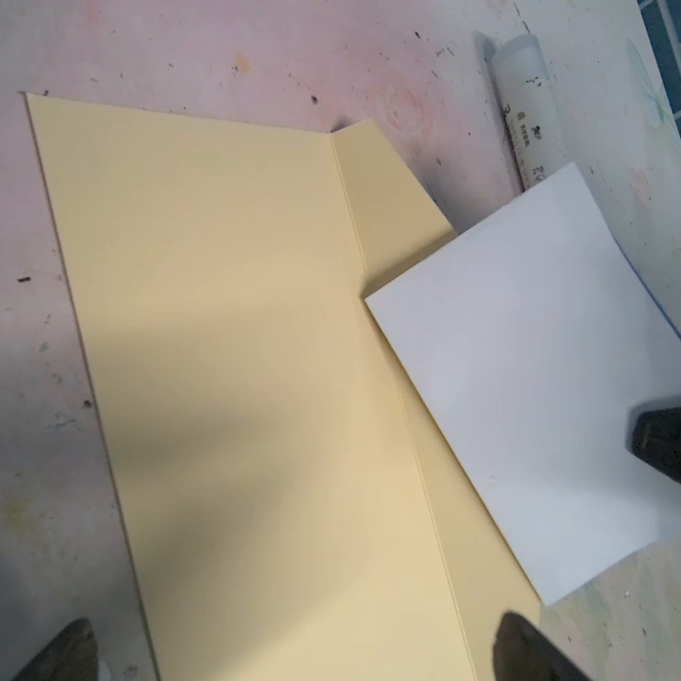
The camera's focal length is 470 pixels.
How far does the TCP still need to travel forward to reach the level of the white glue stick near [517, 61]? Report lengths in inches. Format: JSON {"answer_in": 9.5}
Work out how far the yellow envelope near [331, 577] is from the camera's viewpoint. Report lengths in inches. Format: JSON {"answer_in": 6.0}
To line the hand up with the white glue stick near [517, 61], how far left or right, and how far up or down? Report lengths in inches. Format: JSON Use signs: + is left and up. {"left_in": -5.1, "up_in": 4.4}
